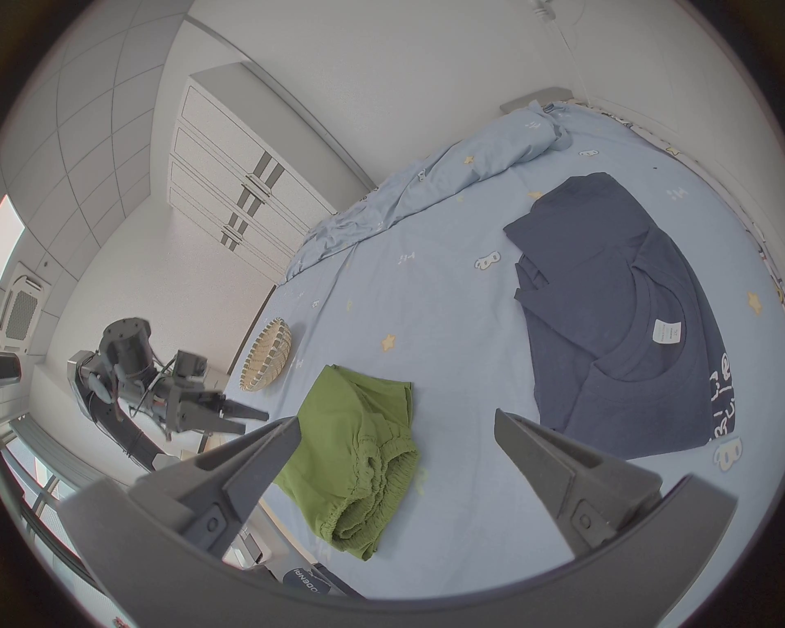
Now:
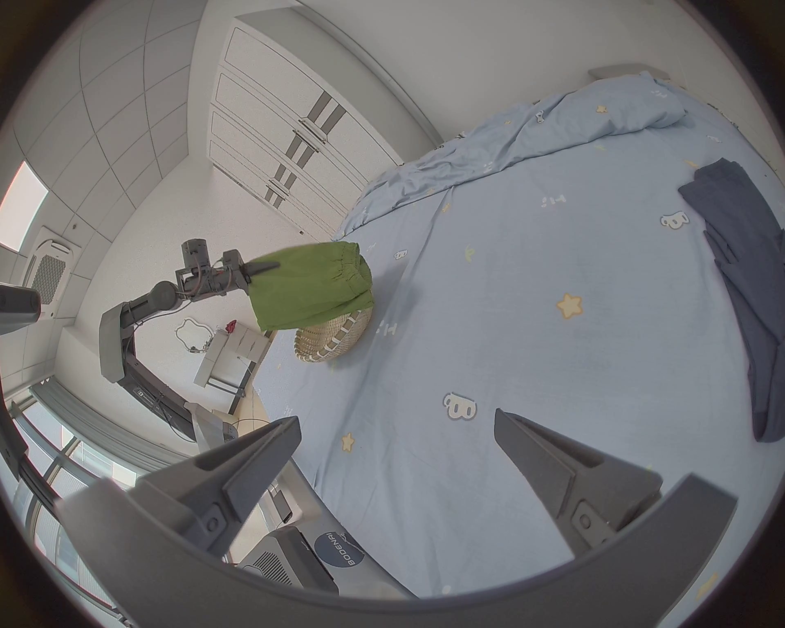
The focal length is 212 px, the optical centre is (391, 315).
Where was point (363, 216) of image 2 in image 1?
[299, 265]
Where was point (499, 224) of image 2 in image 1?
[370, 279]
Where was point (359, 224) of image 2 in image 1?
[296, 272]
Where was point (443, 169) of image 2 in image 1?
[351, 228]
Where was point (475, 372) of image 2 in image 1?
hidden
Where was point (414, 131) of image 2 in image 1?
[348, 180]
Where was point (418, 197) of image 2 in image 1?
[335, 251]
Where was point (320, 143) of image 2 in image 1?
[266, 196]
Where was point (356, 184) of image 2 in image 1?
[300, 231]
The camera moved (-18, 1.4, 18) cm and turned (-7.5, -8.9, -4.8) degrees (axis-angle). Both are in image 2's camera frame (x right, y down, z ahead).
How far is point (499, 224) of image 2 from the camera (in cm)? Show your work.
In image 1: (370, 279)
Lens distortion: too large to triangulate
Depth by eye ~ 38.9 cm
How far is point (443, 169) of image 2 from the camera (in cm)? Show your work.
In image 1: (351, 228)
Lens distortion: too large to triangulate
Depth by eye ~ 62.3 cm
